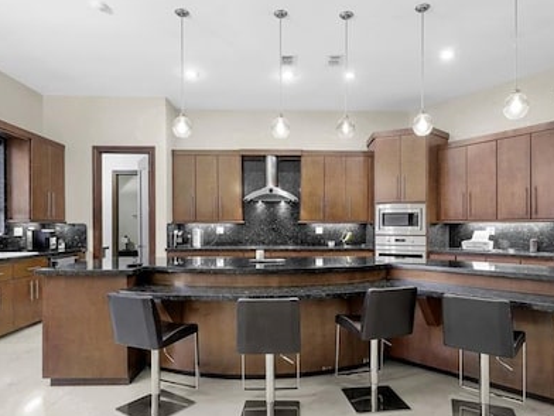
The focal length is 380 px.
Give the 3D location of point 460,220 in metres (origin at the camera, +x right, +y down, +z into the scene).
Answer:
(2.69, 0.19, 5.48)

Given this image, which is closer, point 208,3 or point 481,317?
point 481,317

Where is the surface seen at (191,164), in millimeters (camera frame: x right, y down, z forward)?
(-1378, -681, 6344)

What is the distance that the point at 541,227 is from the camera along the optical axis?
197 inches

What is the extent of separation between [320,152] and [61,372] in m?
4.72

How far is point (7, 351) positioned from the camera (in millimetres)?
3933

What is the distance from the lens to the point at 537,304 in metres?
2.38

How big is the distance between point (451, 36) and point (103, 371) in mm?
4632

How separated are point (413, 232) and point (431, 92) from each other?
2.10 metres

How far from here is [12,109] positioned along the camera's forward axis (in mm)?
5365

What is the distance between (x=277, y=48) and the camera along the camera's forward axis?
4437mm

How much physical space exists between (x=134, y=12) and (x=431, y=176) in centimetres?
433

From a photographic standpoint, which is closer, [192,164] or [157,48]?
[157,48]

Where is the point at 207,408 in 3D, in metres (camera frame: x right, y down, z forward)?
(-0.50, 1.44, 2.64)

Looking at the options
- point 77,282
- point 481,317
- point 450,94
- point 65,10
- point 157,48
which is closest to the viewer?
point 481,317

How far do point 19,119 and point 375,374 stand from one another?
18.6 ft

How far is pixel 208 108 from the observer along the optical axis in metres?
6.57

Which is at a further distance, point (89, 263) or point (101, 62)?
point (101, 62)

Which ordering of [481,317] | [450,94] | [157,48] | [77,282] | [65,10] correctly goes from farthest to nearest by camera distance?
[450,94] → [157,48] → [65,10] → [77,282] → [481,317]

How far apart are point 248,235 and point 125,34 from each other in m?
3.51

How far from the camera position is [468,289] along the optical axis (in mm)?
2911

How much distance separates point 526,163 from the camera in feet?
16.0

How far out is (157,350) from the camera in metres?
2.56
